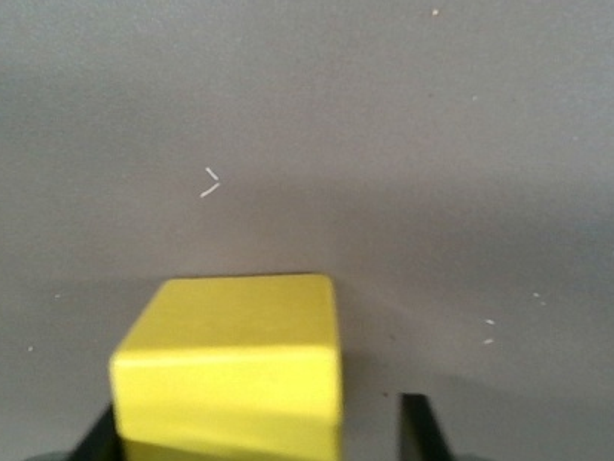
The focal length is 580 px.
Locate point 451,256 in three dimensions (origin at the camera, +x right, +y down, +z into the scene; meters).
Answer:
(0.042, 0.007, 0.167)

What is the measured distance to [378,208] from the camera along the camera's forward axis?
16.5cm

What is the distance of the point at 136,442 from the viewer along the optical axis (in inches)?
5.00

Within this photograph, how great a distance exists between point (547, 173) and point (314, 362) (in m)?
0.09

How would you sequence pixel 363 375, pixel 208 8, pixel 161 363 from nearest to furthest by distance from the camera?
1. pixel 161 363
2. pixel 208 8
3. pixel 363 375

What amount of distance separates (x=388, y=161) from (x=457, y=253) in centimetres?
3.4

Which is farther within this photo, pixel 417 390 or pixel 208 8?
pixel 417 390

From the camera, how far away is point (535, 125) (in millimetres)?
157

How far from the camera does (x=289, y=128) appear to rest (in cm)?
16.0

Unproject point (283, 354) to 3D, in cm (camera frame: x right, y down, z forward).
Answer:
(-0.5, 2.6, 12.3)

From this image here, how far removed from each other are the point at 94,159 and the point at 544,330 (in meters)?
0.14

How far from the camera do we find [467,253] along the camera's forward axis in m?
0.17

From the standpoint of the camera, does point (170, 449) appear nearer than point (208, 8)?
Yes

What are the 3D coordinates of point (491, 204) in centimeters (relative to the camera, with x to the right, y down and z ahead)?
(5.3, -0.7, 16.3)

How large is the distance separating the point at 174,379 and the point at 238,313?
0.03 metres

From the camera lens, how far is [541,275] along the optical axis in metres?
0.17

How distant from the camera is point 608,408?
17.7cm

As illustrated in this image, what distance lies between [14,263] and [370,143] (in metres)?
0.11

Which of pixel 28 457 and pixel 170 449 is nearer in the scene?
pixel 170 449

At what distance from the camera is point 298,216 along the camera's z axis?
16.6 cm

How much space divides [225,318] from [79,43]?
0.282ft

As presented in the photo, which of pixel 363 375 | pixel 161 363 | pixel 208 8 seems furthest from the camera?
pixel 363 375

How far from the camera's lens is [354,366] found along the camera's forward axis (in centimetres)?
17.7
